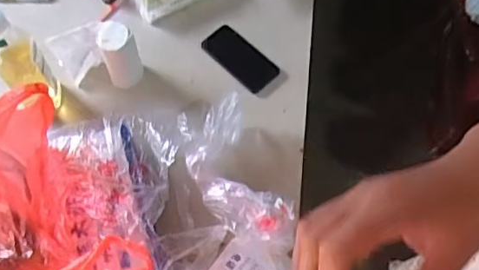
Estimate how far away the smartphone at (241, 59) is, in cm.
100.0
